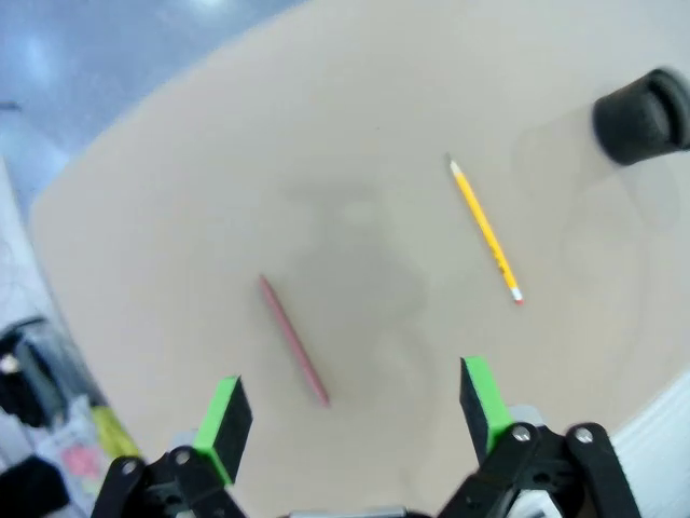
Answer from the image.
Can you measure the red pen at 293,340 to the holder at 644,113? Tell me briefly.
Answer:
Best guess: 15.4 inches.
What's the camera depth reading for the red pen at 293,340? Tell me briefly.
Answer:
Somewhere near 14.5 inches.
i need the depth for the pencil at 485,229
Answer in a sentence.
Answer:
The pencil at 485,229 sits about 13.9 inches away.
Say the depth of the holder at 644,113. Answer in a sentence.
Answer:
The holder at 644,113 sits about 10.0 inches away.
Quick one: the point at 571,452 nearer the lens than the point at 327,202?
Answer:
Yes
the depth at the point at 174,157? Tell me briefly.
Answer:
14.2 inches from the camera.
